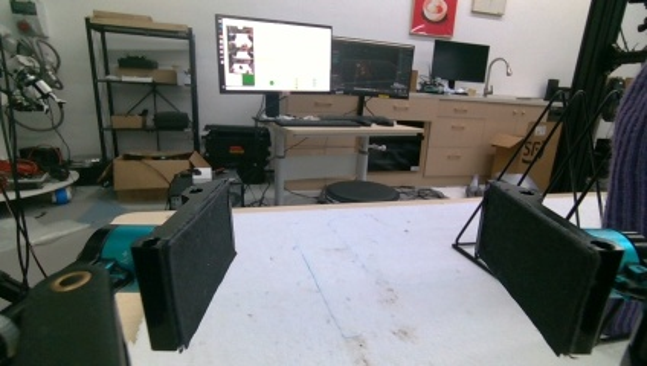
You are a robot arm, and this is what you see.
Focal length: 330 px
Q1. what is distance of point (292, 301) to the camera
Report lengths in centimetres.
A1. approx. 27.3 centimetres

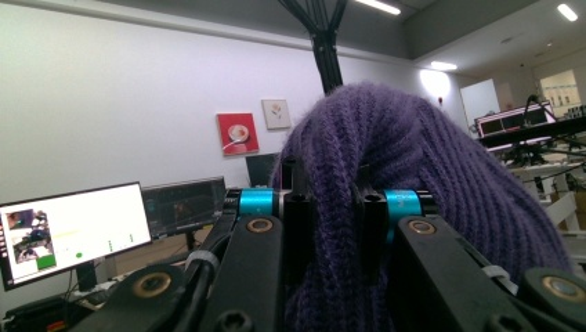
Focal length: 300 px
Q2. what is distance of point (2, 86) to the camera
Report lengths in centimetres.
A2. approx. 249.7 centimetres

